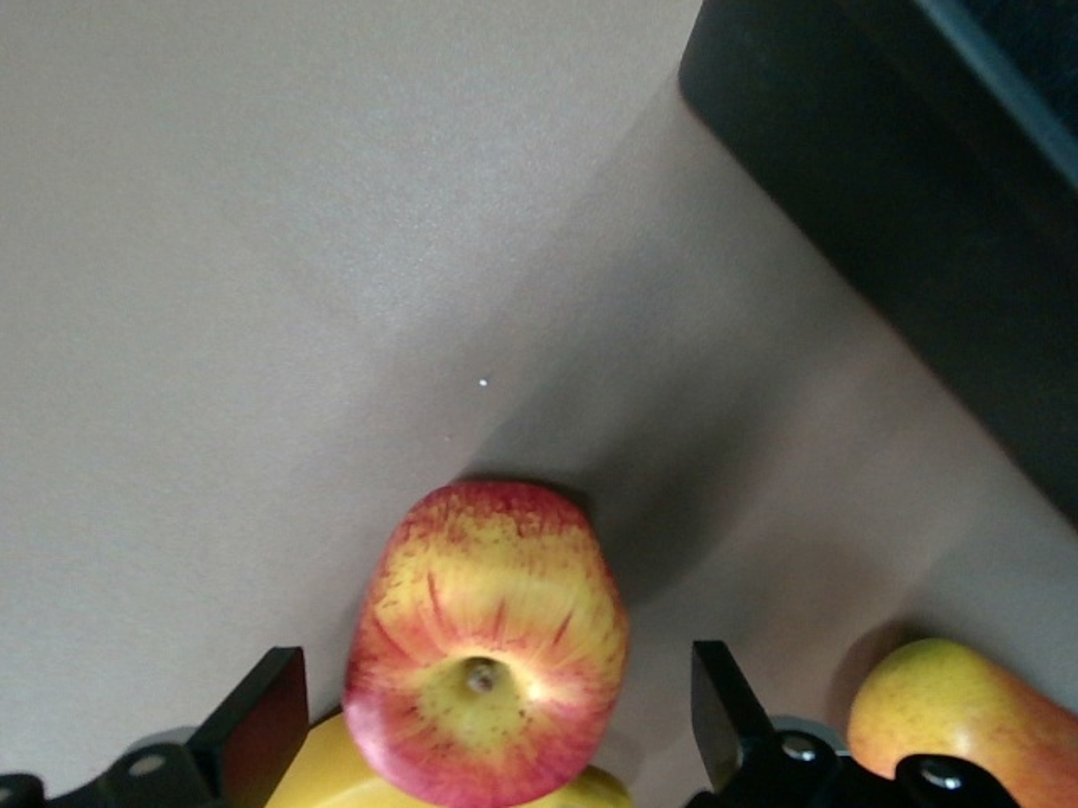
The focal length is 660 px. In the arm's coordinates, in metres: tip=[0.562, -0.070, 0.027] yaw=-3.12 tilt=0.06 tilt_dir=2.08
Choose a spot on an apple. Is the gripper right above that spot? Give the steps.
Apple: at (485, 608)
Where the gripper would land: (503, 657)
Offset right in the image ≈ -0.002 m
Offset up in the image ≈ 0.024 m
Image right, in the arm's axes = (cos(yaw), sin(yaw)) = (cos(-3.12), sin(-3.12)) = (-1.000, -0.022)
Image up, in the arm's axes = (-sin(yaw), cos(yaw)) = (0.022, -1.000)
Move = offset right · image right + offset up · image up = -0.002 · (-1.000, -0.022) + 0.024 · (0.022, -1.000) = (0.003, -0.024) m
New position = tip + move = (0.562, -0.070) + (0.003, -0.024) = (0.565, -0.094) m
Distance to move = √(0.003² + (-0.024)²) = 0.024 m
Lined up (within 0.02 m)? 0.024 ≥ 0.02, so no
